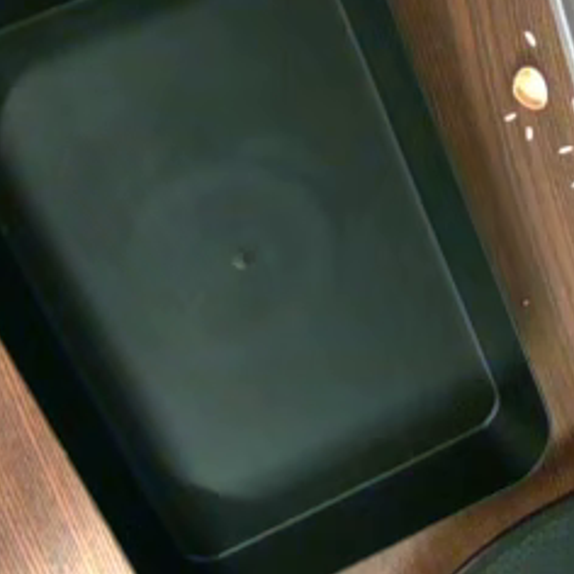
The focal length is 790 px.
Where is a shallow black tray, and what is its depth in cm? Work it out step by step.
Location: (149, 108)
Edges: (6, 344), (449, 167)
Apparent size = √((449 − 6)² + (344 − 167)²) = 477 px
Physical size ≈ 19.8 cm
Depth = focal length × physical size ÷ apparent size = 790 × 19.8 ÷ 477 = 32.8 cm
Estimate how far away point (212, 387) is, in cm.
35.5
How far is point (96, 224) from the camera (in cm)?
33.2
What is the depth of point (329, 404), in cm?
36.8
